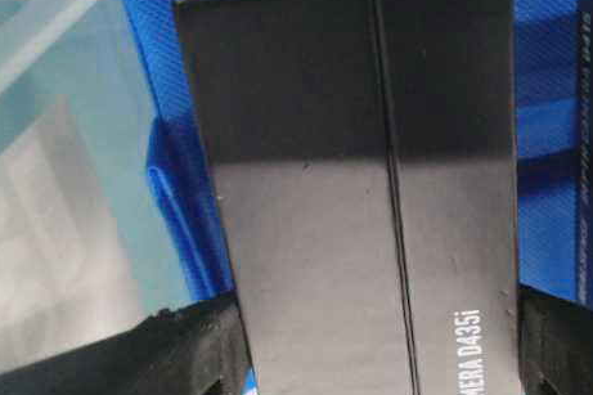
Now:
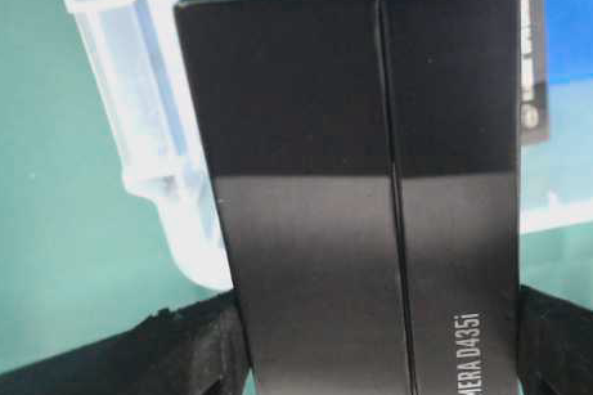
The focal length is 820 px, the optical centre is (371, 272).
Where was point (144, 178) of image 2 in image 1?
out of view
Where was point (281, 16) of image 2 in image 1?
moved
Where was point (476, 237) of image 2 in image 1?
moved
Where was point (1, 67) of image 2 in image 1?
out of view
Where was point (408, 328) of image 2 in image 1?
moved
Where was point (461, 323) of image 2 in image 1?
moved
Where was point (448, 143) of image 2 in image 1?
moved
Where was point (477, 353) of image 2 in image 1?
moved
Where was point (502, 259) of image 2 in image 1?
moved
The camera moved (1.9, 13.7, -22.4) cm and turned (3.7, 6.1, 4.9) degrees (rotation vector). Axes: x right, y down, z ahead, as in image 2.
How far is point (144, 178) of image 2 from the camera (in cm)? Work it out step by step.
In image 1: out of view, so can't triangulate
Depth ≈ 34.8 cm
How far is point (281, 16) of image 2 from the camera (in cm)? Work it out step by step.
In image 1: it moved, so can't triangulate
Depth ≈ 12.0 cm
